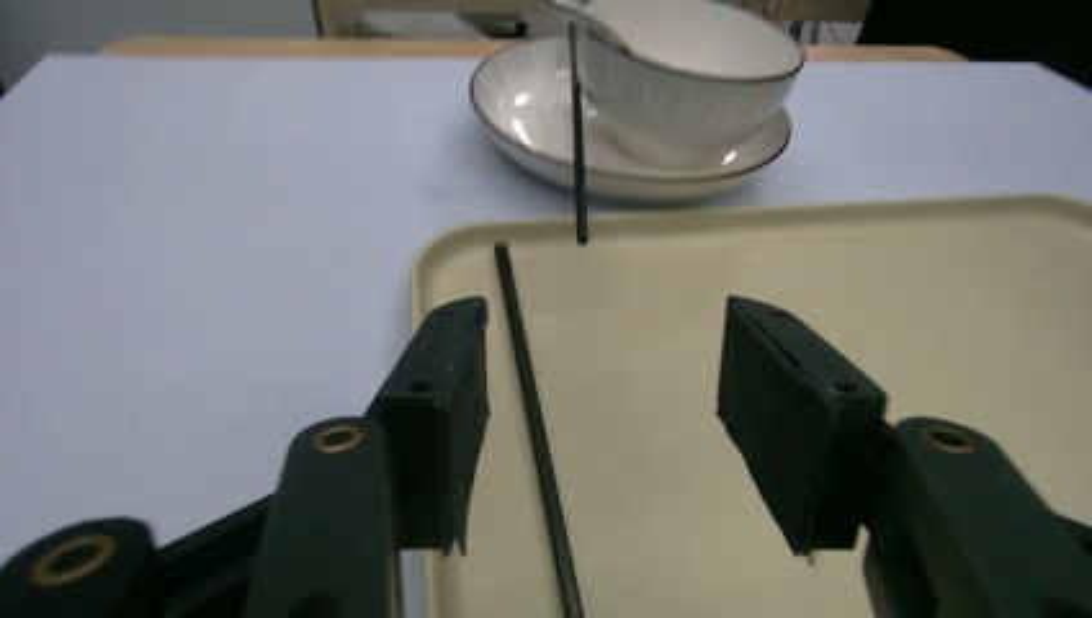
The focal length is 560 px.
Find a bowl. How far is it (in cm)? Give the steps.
Position in the image: (683, 96)
Opposite edges: (580, 83), (791, 83)
Apparent size = 791 - 580 = 211 px
Physical size ≈ 10.0 cm
Depth = focal length * physical size / apparent size = 560 * 10.0 / 211 = 26.5 cm
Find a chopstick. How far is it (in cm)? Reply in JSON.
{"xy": [531, 405], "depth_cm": 19.3}
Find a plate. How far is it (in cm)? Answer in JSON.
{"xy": [521, 91], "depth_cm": 35.0}
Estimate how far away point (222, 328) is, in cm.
21.2
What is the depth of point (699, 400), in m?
0.204
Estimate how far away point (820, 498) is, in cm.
7.3
